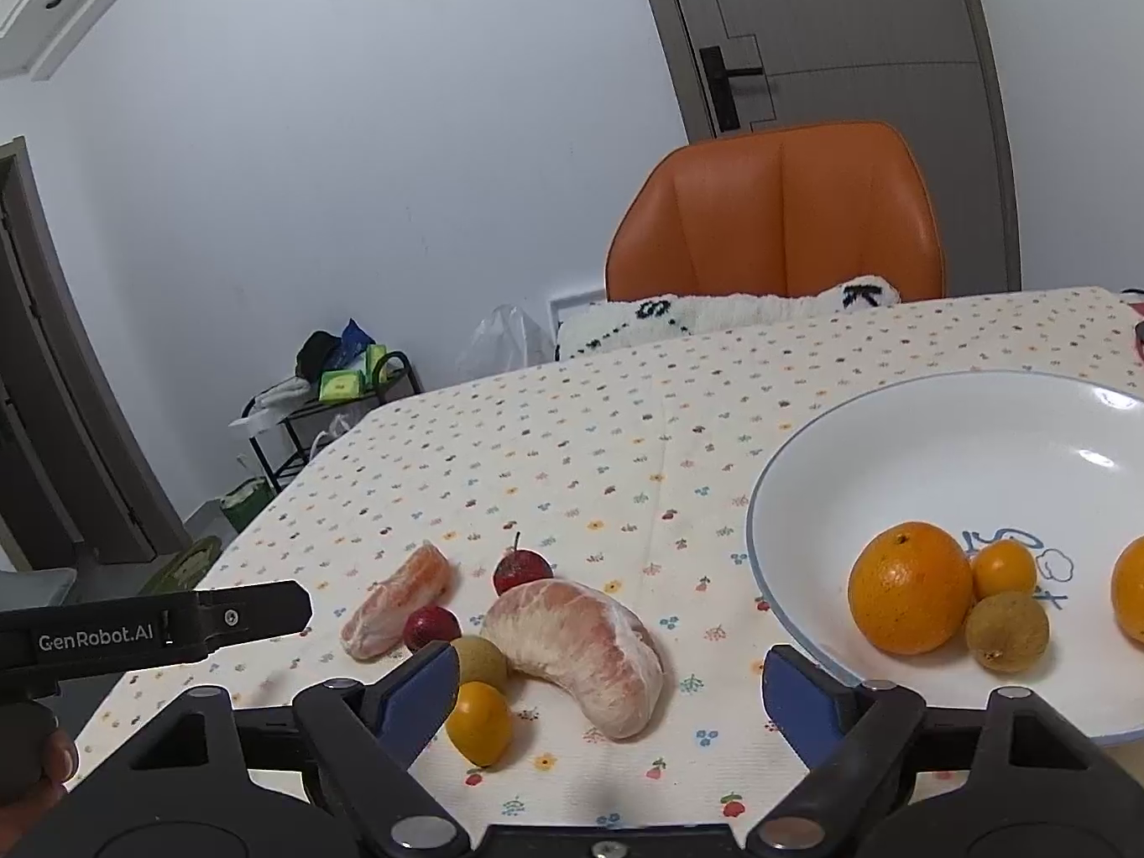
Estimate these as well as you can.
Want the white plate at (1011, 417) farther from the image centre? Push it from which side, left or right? left
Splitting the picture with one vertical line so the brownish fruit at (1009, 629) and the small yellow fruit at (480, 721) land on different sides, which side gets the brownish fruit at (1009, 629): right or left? right
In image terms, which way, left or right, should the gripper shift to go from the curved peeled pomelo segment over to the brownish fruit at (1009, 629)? right
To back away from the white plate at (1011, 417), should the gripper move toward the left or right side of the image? left
